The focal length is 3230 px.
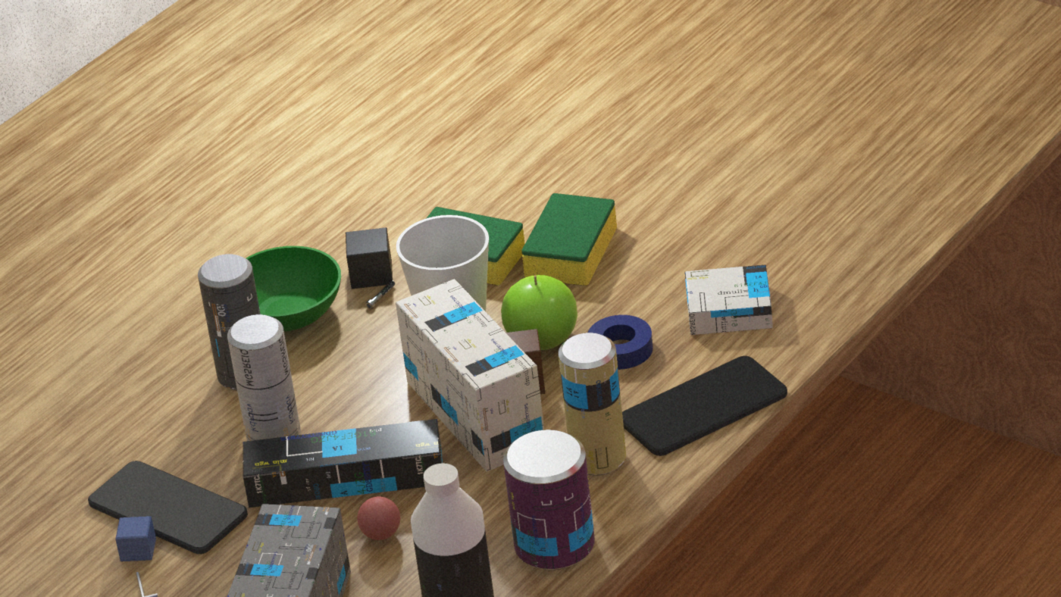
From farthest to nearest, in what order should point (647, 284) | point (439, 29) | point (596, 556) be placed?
point (439, 29) > point (647, 284) > point (596, 556)

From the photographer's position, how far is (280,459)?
9.950ft

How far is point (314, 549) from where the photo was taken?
2.865 metres

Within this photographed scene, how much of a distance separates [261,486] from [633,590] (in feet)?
3.085

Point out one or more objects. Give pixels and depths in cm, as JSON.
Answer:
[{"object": "can", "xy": [263, 378], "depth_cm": 304.5}]

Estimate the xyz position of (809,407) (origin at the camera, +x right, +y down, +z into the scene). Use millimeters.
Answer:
(356, 139, 4119)

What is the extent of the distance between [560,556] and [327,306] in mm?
454

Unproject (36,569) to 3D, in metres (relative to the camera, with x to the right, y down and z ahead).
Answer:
(-0.458, 0.251, 3.001)

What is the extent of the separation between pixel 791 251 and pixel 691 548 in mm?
726

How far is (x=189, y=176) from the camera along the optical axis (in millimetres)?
3503

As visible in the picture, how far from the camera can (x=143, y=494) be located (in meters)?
3.061

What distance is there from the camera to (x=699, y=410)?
3085 millimetres

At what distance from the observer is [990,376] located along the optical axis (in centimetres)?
399.7

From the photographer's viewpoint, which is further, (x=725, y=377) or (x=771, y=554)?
(x=771, y=554)

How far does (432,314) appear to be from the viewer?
3095 millimetres

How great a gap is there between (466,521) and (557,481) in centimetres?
10.4

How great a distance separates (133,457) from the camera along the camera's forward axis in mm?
3121

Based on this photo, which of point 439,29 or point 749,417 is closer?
point 749,417
